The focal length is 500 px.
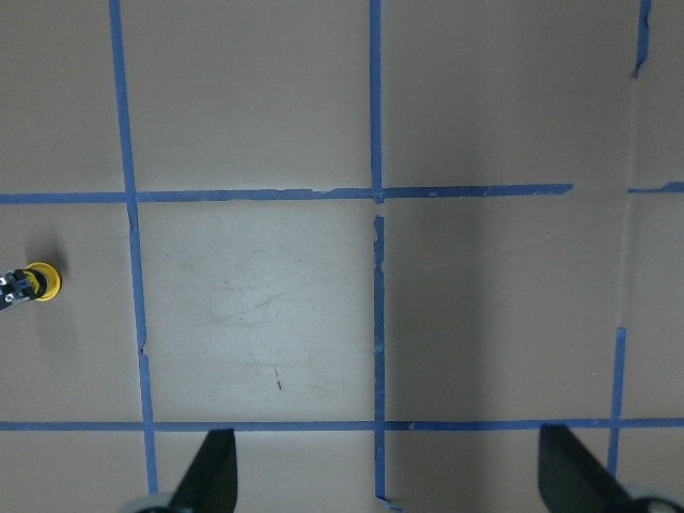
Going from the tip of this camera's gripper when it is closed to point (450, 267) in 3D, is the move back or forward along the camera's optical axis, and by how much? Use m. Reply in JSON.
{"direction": "forward", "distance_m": 0.327}

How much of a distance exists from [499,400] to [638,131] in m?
0.29

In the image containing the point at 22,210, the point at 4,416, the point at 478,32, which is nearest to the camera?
the point at 478,32

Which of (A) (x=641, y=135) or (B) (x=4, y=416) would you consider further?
(B) (x=4, y=416)

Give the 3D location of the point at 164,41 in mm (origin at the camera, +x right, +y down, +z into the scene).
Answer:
(-169, -203, 461)

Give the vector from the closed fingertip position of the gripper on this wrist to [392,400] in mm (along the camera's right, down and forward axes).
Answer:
(37, 88, 349)

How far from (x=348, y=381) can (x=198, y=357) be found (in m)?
0.16

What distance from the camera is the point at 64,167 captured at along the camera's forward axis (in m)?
0.48

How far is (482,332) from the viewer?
1.629ft

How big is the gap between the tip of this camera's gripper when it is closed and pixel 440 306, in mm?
343

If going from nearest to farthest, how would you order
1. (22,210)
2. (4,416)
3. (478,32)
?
(478,32) < (22,210) < (4,416)

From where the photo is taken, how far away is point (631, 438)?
1.671ft

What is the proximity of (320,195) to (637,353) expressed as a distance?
1.161ft

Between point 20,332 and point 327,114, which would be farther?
point 20,332

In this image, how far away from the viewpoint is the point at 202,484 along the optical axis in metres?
0.12

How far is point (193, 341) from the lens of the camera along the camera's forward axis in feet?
1.66

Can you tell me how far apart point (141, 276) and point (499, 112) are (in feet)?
1.25

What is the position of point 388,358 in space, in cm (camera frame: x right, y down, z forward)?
(4.4, 10.2, 50.3)

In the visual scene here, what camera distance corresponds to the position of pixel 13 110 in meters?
0.47

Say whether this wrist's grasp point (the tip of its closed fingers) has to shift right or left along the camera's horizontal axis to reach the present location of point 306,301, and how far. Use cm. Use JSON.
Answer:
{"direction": "left", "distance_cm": 5.1}

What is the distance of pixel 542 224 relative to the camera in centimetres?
47.9

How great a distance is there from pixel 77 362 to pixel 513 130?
49.3cm

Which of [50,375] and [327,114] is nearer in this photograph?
[327,114]

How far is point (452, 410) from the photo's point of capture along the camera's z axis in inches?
20.06

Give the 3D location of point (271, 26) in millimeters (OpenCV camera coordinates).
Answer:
(-67, -215, 457)

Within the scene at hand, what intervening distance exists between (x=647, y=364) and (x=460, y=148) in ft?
0.95

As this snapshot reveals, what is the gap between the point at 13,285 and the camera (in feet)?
1.43
